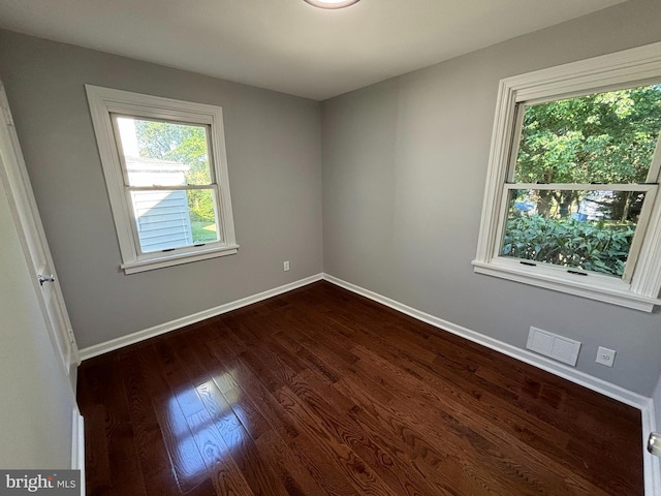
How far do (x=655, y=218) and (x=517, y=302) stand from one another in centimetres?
90

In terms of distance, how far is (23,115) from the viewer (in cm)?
172

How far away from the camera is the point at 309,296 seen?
3.30 m

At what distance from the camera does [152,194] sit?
2309 mm

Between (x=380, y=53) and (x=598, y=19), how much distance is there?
126 cm

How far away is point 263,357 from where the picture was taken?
7.16 ft

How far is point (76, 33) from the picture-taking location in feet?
5.53

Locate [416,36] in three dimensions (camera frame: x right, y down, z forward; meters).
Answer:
(0.58, -1.41, 1.78)

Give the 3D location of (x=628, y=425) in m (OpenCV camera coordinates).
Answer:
(1.75, 1.04, 1.57)

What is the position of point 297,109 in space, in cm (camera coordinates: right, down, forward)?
(-37, -160, 307)

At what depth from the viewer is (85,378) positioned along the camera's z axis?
1.94 metres

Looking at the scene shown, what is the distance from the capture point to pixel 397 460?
4.54ft

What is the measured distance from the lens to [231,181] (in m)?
2.71

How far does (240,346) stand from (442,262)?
196 cm

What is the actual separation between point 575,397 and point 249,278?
9.63 feet

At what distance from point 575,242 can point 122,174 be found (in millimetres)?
3411

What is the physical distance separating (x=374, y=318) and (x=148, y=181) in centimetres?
244

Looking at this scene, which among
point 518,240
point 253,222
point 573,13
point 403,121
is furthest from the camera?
point 253,222

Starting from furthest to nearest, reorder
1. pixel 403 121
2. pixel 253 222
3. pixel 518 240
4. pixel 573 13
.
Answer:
1. pixel 253 222
2. pixel 403 121
3. pixel 518 240
4. pixel 573 13

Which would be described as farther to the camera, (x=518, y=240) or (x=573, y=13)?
(x=518, y=240)

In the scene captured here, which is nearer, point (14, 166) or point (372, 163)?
point (14, 166)

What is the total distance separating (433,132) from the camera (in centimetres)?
232

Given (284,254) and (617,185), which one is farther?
(284,254)
